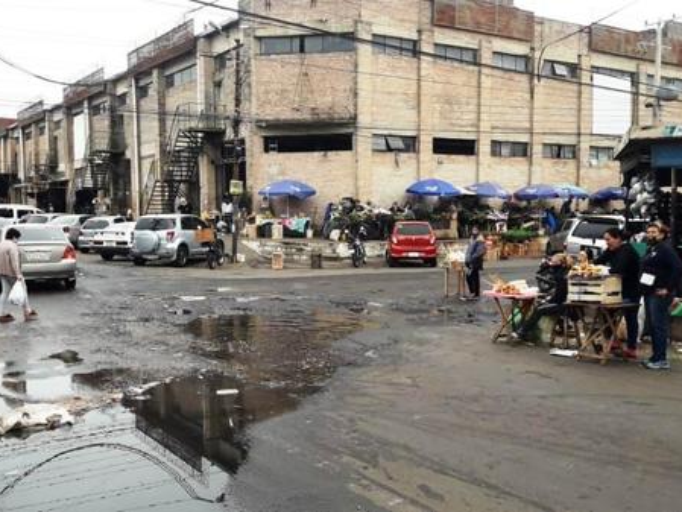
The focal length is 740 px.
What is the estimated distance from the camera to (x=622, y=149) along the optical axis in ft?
48.6

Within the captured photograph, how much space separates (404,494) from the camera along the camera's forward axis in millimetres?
5365

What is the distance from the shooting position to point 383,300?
1742cm

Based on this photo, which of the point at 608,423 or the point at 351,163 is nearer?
the point at 608,423

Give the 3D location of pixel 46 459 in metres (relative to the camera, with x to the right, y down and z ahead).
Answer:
(-2.44, 1.69, 6.03)

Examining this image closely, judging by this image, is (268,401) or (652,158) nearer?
(268,401)

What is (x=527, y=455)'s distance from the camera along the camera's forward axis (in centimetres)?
630

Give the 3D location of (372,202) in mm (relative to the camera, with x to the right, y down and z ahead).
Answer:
(1498, -2516, 35290)

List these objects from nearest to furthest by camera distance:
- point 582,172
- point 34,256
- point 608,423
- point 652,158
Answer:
point 608,423 < point 652,158 < point 34,256 < point 582,172

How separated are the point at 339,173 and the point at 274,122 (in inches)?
153

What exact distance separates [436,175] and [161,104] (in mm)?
16768

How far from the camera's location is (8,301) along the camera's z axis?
13558 mm

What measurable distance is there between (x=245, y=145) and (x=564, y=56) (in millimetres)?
19647

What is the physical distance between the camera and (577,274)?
34.1 feet

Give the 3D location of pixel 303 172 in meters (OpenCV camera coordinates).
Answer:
(-1.79, -3.93, 34.89)

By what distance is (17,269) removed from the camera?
13.3 metres

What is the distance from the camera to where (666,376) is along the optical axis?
948 centimetres

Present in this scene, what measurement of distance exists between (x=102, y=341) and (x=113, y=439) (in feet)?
17.1

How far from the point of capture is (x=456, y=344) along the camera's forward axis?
11748 mm

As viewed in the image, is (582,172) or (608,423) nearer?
(608,423)

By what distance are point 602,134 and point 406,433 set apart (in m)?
41.3

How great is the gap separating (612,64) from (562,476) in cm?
4395

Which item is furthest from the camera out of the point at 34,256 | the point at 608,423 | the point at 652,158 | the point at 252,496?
the point at 34,256
